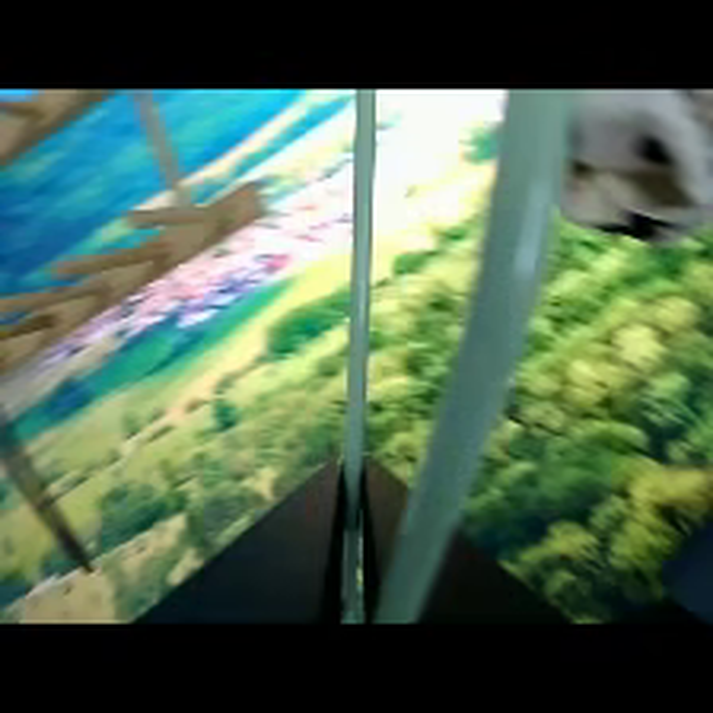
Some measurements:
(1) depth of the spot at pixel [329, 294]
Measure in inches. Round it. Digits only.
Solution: 16
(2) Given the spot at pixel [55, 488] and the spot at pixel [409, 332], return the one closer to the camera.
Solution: spot at pixel [409, 332]
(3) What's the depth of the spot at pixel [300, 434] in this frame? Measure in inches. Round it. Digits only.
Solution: 17
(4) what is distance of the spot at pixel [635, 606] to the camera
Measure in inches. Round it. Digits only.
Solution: 15
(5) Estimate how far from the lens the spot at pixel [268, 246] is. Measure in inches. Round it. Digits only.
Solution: 16
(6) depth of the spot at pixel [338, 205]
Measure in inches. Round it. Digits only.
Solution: 16
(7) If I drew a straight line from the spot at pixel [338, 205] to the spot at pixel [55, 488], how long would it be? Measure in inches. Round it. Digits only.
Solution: 10
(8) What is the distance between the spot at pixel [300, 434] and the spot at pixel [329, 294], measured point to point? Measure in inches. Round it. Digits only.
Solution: 3
